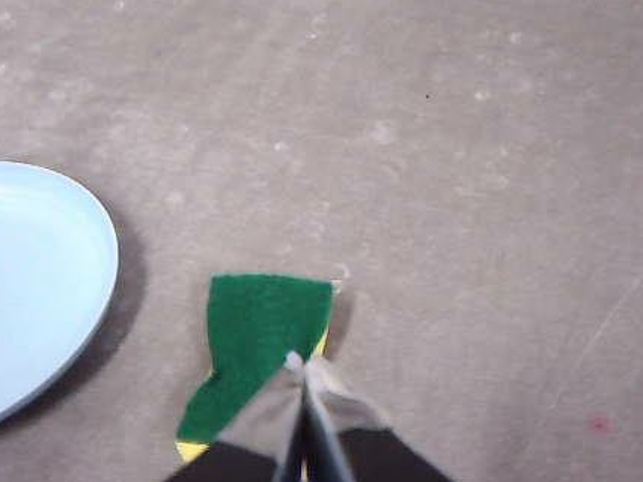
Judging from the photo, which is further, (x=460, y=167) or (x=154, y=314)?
(x=460, y=167)

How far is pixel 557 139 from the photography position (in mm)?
487

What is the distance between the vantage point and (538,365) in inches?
14.54

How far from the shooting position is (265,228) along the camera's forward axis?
437 millimetres

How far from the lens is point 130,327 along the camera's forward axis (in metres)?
0.388

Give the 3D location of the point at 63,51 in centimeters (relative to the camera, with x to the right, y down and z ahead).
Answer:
(-21.6, -15.9, 56.8)

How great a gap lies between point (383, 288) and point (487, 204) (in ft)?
0.324

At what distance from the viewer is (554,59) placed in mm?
550

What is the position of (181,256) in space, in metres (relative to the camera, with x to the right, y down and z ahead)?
(-0.088, 0.010, 0.423)

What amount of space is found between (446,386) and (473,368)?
0.063ft

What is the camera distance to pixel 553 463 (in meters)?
0.335

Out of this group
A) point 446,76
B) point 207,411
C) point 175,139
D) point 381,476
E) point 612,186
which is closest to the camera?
point 381,476

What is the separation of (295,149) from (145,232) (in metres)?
0.123

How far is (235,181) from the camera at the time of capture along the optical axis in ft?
1.529

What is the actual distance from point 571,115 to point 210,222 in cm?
27.5

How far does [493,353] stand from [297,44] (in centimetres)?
32.1

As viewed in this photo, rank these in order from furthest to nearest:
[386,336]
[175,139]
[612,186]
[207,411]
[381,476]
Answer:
[175,139], [612,186], [386,336], [207,411], [381,476]

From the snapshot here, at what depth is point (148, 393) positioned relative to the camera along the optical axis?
361 millimetres

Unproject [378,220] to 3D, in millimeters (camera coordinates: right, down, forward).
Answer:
(37, -13, 440)

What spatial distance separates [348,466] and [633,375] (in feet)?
1.056

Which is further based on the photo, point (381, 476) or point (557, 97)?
point (557, 97)

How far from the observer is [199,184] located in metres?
0.464

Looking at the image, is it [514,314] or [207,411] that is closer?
[207,411]
